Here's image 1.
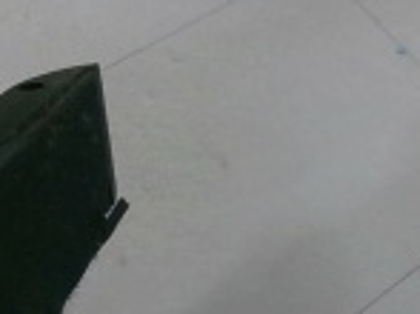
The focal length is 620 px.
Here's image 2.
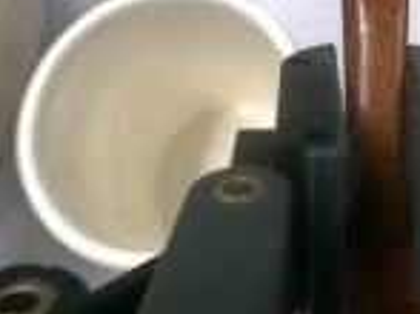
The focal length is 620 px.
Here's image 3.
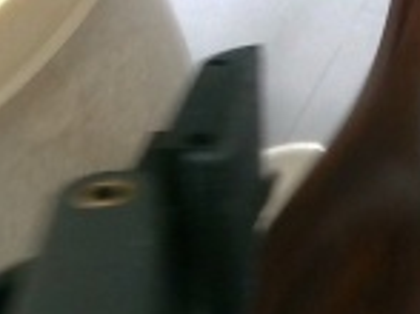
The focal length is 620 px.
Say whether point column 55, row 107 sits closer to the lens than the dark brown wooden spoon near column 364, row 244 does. No
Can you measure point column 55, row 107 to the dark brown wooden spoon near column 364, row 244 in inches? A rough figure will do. 4 in
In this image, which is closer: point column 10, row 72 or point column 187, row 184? Point column 187, row 184
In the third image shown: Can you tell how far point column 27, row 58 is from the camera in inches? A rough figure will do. 6 in
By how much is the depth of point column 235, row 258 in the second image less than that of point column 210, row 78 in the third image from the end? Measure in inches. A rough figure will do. 4 in
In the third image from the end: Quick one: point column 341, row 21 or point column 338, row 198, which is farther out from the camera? Point column 341, row 21
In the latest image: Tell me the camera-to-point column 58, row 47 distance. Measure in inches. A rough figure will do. 6 in
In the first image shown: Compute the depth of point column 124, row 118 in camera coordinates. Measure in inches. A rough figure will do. 7 in
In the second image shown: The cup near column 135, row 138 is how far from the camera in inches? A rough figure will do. 7 in
